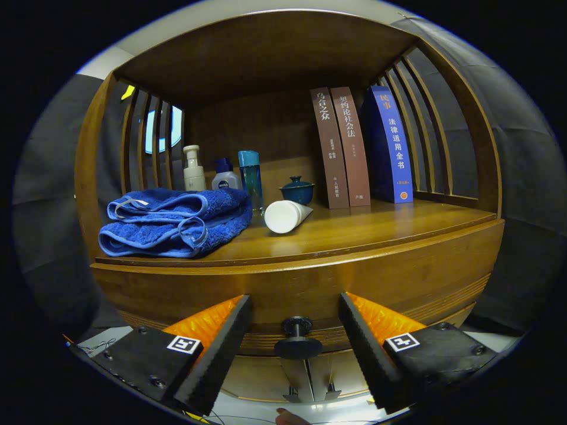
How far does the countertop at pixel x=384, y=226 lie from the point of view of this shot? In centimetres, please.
Somewhere near 18.0 cm.
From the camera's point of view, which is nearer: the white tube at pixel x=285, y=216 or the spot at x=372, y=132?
The nearer one is the white tube at pixel x=285, y=216.
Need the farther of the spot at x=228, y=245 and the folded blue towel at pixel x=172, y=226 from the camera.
I think the spot at x=228, y=245.
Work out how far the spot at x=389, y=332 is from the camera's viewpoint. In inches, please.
2.8 in or so.
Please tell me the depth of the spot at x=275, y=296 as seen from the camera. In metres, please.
The spot at x=275, y=296 sits about 0.129 m away.
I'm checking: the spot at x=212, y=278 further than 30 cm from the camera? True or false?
False
